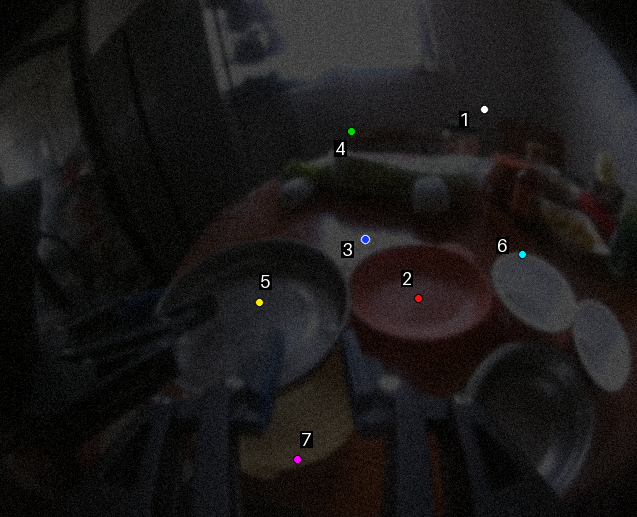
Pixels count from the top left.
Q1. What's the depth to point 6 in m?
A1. 0.199 metres.

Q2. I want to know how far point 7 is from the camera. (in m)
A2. 0.143 metres.

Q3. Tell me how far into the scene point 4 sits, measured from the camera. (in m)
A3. 1.222 metres.

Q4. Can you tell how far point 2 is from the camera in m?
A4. 0.247 metres.

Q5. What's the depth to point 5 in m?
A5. 0.168 metres.

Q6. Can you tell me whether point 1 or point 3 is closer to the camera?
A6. Point 3.

